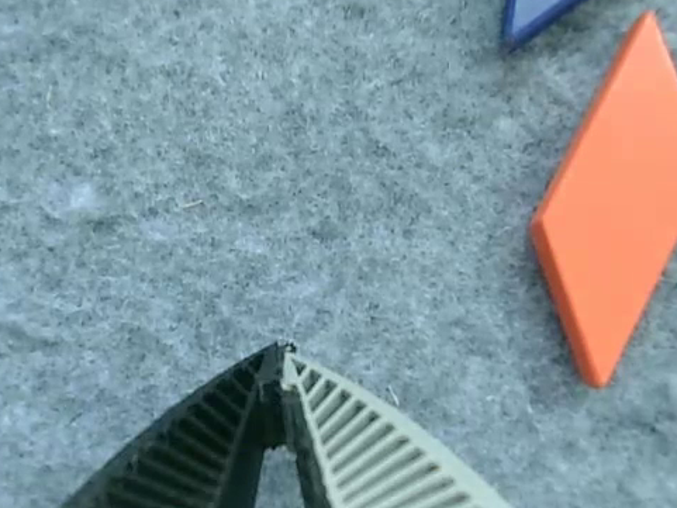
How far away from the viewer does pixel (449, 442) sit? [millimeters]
Approx. 130 mm
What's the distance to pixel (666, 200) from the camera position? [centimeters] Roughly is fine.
Approx. 12 cm
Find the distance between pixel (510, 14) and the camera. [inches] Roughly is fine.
Approx. 5 in
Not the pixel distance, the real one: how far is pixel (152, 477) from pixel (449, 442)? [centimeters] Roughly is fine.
Approx. 6 cm
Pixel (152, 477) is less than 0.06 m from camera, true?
No
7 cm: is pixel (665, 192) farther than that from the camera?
Yes
